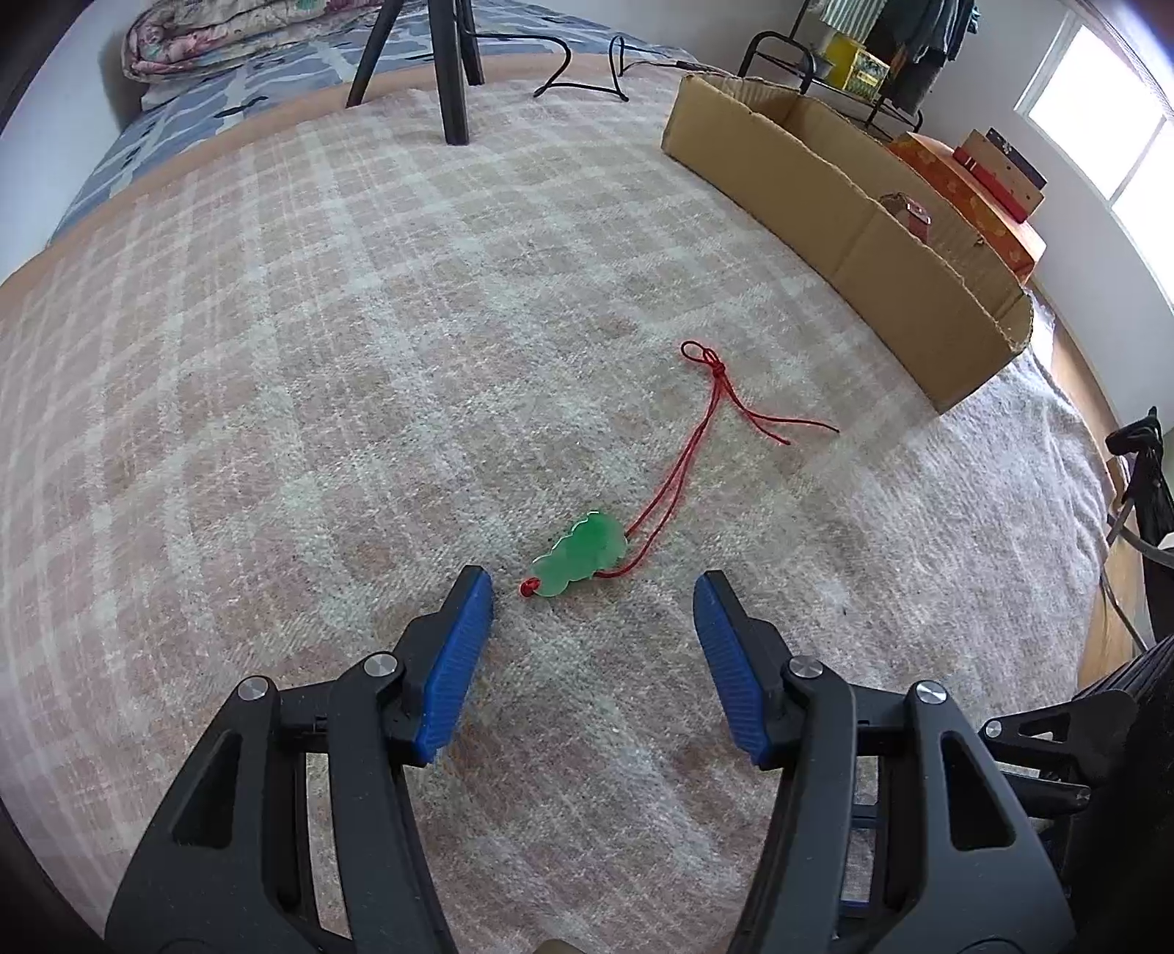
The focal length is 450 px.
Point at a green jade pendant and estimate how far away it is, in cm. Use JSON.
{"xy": [596, 541], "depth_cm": 13.1}
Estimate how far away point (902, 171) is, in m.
0.246
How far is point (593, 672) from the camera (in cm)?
11.7
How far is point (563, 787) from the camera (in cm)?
10.2
